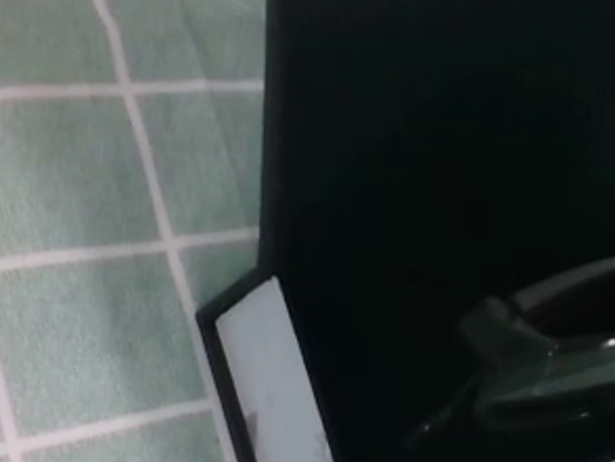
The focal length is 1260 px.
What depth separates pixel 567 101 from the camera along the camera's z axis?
0.304 metres

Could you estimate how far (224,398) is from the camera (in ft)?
0.989

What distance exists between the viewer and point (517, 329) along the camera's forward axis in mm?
284

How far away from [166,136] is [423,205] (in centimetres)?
7.3

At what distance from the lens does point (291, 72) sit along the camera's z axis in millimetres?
262

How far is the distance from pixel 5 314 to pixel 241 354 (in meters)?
0.052

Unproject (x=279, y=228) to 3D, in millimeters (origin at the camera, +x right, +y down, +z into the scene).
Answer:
(-6, 0, 273)

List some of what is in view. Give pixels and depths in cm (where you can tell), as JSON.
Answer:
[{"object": "glasses", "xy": [588, 371]}, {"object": "case", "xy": [473, 113], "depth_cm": 28.9}]

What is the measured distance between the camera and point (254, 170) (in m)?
0.332

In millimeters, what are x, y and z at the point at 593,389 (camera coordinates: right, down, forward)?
(64, 36, 277)

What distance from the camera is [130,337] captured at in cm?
29.9

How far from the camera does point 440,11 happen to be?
278mm

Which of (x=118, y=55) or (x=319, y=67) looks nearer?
(x=319, y=67)

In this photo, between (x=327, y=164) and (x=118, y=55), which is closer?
(x=327, y=164)

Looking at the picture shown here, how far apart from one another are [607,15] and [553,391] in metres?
0.093

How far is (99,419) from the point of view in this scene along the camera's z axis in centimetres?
28.9
